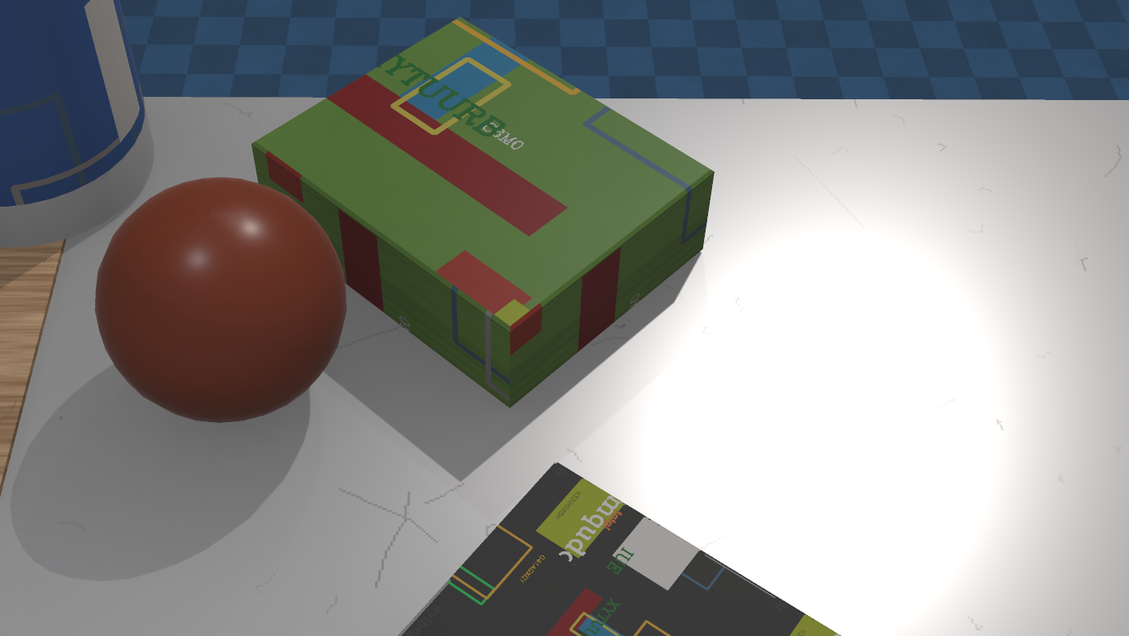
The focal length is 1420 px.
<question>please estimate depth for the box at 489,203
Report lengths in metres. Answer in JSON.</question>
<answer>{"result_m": 0.353}</answer>
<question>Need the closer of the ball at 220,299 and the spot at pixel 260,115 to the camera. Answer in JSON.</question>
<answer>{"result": "ball at 220,299"}</answer>
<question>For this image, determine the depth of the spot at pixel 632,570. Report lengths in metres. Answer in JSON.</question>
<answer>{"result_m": 0.308}</answer>
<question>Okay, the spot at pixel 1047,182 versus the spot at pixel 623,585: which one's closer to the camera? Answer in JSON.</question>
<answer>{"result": "spot at pixel 623,585"}</answer>
